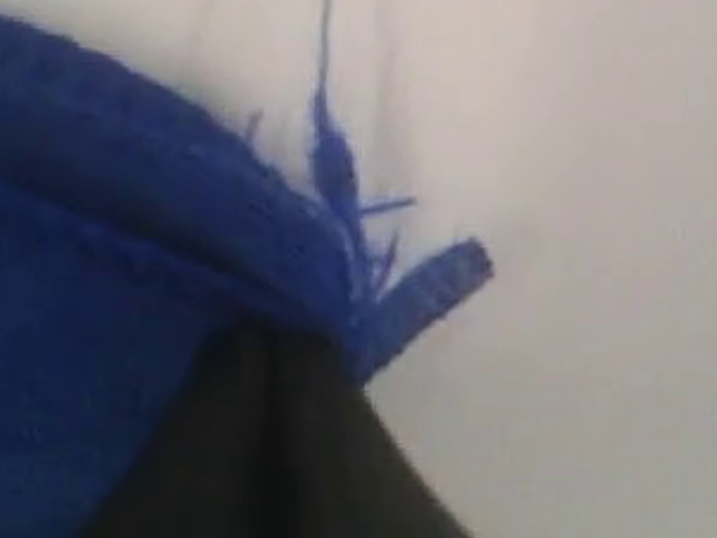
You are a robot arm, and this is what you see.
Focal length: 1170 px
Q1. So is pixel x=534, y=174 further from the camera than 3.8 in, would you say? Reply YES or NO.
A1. YES

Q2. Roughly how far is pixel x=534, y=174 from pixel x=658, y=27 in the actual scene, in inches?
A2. A straight line from pixel x=534, y=174 to pixel x=658, y=27 would be 0.9 in long.

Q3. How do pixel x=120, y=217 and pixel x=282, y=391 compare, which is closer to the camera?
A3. Of pixel x=120, y=217 and pixel x=282, y=391, the camera is closer to pixel x=282, y=391.

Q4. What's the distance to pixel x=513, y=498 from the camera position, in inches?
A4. From the viewpoint of this photo, pixel x=513, y=498 is 5.4 in away.

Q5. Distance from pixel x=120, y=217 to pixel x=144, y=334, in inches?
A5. The direct distance between pixel x=144, y=334 and pixel x=120, y=217 works out to 0.5 in.

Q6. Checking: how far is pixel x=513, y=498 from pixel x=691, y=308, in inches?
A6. Pixel x=691, y=308 lies at a distance from pixel x=513, y=498 of about 1.2 in.

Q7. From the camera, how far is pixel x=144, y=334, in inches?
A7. Relative to the camera, pixel x=144, y=334 sits at a depth of 5.0 in.

